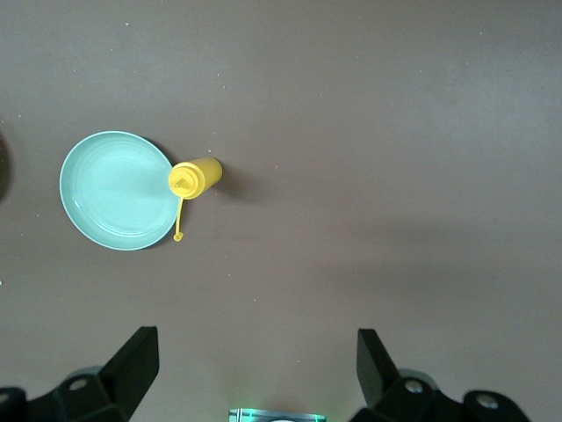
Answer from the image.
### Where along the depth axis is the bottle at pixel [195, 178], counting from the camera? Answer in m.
0.423

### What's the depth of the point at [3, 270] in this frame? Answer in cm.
61.3

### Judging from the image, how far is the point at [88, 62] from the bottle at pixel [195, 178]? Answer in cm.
29.6

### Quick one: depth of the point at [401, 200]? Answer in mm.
573

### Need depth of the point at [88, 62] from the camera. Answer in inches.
20.8

